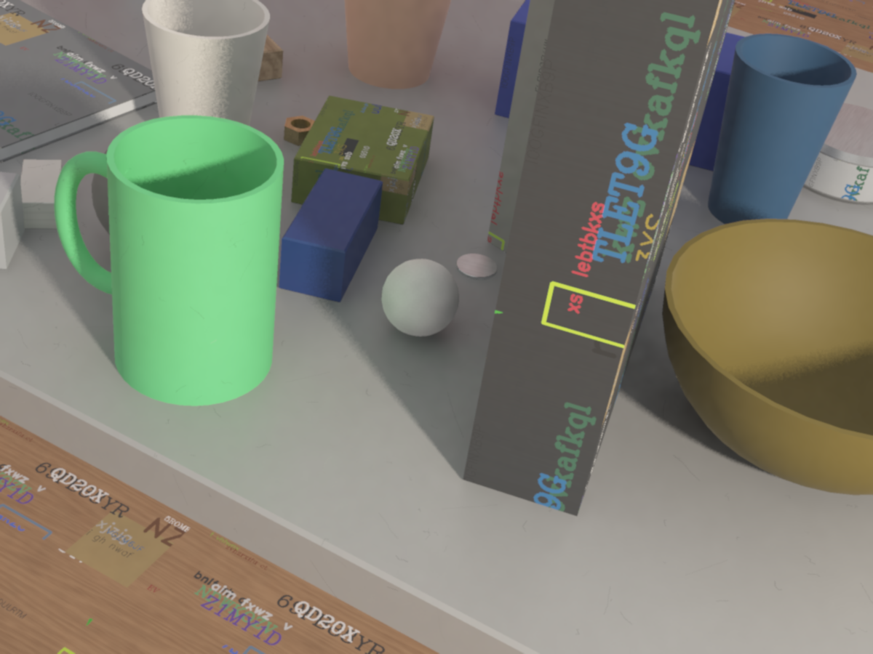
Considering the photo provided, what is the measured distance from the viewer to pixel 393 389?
1.998 ft

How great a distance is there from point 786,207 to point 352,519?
372 millimetres

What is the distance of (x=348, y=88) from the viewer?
85.9 centimetres

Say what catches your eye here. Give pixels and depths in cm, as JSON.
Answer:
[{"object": "block", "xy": [330, 235], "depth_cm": 65.0}, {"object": "cup", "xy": [775, 123], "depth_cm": 71.9}]

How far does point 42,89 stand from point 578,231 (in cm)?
44.7

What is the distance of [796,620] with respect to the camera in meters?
0.52

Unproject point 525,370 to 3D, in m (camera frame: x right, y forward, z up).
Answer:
(0.037, 0.518, -0.018)

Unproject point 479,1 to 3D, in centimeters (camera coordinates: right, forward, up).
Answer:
(3.5, 101.0, 26.5)

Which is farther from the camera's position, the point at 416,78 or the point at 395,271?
the point at 416,78

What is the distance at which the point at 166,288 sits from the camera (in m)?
0.54

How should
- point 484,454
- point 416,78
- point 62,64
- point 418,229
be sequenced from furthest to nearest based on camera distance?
point 416,78 > point 62,64 > point 418,229 > point 484,454

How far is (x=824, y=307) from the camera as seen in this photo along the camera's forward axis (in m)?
0.66

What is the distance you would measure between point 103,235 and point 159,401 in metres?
0.14

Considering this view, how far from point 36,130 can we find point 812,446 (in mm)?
483

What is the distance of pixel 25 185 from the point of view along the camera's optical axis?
2.235 feet

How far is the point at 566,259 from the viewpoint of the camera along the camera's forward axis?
0.48m

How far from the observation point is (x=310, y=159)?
714mm
